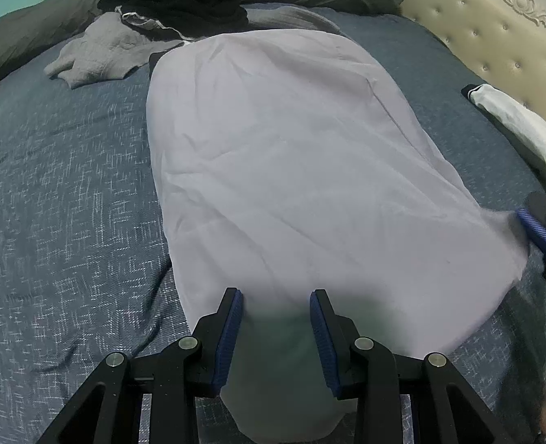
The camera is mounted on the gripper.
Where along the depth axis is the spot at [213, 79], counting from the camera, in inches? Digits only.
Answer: 6.6
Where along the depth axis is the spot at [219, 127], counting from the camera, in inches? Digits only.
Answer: 5.9
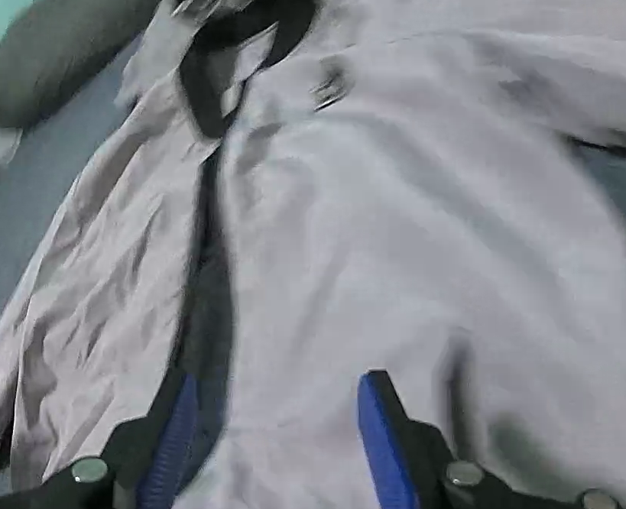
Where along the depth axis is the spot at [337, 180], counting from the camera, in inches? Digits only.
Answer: 10.3
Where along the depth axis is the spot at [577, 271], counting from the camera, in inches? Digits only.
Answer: 5.8
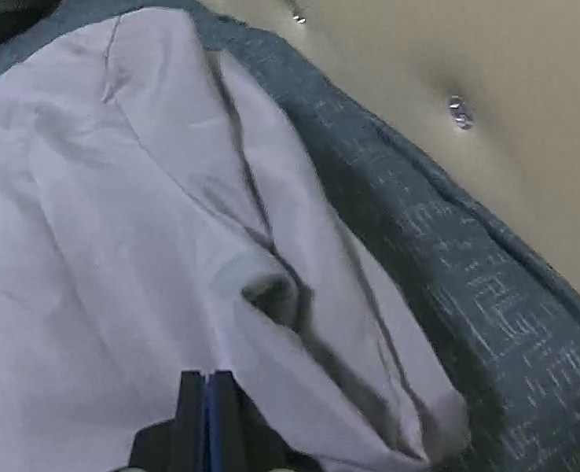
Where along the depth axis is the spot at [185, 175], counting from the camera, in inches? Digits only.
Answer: 5.9
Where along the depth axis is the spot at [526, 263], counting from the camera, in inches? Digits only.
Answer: 8.5
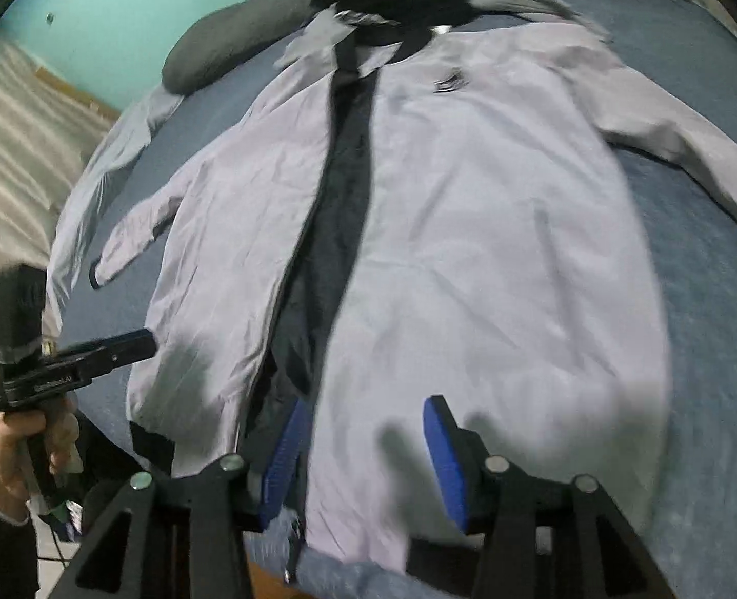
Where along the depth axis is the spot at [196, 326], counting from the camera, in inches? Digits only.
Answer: 11.6
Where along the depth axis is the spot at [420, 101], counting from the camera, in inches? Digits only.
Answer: 11.5
